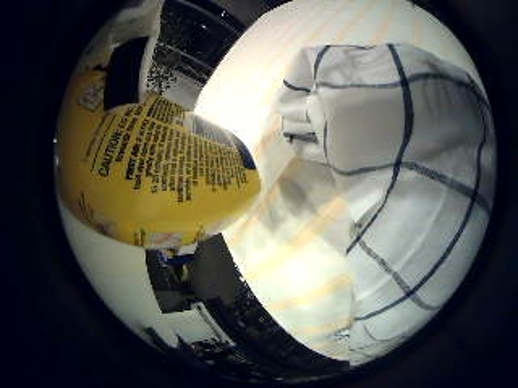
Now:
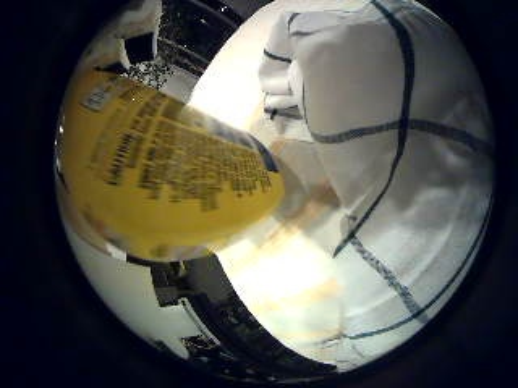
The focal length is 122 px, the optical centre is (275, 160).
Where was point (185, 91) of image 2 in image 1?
[188, 97]
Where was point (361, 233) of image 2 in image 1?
[365, 236]
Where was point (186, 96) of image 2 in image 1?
[191, 103]
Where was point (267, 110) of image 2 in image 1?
[286, 134]
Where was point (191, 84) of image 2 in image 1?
[194, 90]
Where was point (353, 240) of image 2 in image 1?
[360, 241]
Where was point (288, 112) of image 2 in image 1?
[306, 137]
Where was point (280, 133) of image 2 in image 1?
[297, 154]
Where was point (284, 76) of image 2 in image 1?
[302, 104]
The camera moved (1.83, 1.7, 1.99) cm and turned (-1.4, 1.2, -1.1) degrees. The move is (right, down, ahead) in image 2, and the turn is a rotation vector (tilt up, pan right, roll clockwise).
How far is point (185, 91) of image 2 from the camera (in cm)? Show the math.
Same point in image 1: (188, 97)
Lens distortion: too large to triangulate
Estimated depth ≈ 185.3 cm
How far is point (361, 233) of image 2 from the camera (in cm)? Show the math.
Same point in image 1: (365, 236)
Lens distortion: too large to triangulate
Estimated depth ≈ 4.1 cm
